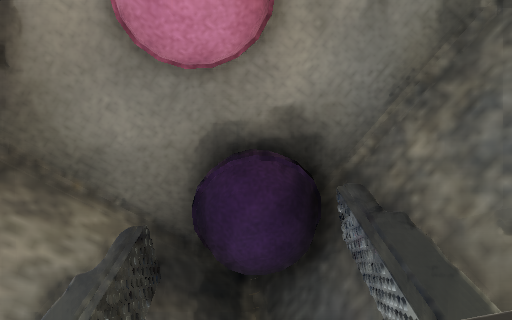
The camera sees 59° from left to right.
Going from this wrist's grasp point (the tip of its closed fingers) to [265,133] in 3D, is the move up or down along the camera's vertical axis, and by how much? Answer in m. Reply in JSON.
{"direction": "up", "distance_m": 0.044}

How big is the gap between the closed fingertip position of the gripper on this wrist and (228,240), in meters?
0.016

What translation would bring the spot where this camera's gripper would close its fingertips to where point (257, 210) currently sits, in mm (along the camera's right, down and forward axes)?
(5, -8, 9)

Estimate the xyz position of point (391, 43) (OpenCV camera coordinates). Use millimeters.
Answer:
(67, -57, 221)

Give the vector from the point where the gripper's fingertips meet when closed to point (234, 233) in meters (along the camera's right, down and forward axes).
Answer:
(-0.005, 0.002, 0.010)

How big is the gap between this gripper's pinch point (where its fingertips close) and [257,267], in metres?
0.026

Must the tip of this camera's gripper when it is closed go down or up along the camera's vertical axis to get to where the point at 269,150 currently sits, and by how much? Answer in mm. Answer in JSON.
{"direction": "up", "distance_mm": 35}

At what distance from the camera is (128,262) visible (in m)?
0.153

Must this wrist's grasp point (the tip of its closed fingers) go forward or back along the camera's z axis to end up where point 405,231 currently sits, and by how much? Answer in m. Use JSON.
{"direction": "back", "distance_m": 0.056}

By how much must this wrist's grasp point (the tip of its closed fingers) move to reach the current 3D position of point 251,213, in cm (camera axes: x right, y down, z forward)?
(0.2, -0.7, 0.9)

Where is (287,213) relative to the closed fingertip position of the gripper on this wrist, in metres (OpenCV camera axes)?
(0.018, -0.006, 0.012)

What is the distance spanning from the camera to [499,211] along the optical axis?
0.502ft

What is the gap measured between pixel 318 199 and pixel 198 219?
58mm

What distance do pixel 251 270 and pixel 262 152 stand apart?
55 millimetres

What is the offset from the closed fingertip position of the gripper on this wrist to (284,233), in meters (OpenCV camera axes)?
(0.016, 0.002, 0.011)

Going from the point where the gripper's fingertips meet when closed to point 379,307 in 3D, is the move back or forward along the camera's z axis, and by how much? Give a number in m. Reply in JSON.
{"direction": "back", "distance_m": 0.052}

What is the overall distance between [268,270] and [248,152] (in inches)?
2.22

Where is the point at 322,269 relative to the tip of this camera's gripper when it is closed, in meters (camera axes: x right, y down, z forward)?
(0.036, 0.024, 0.036)

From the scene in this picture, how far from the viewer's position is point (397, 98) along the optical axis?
234 millimetres

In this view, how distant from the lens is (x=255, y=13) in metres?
0.160
